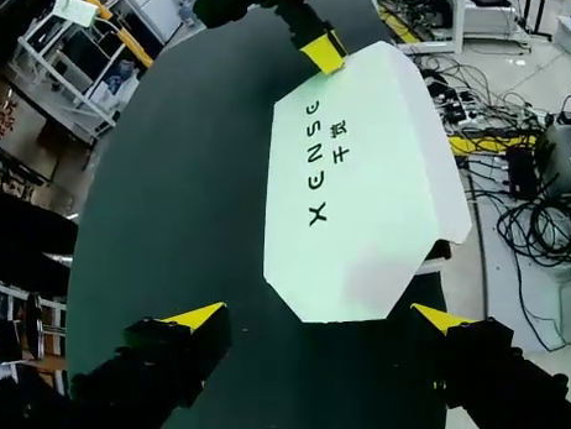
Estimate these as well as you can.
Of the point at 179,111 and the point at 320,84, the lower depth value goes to the point at 320,84.
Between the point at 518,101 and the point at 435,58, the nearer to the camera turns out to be the point at 518,101.
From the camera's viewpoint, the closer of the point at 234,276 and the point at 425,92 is the point at 425,92.
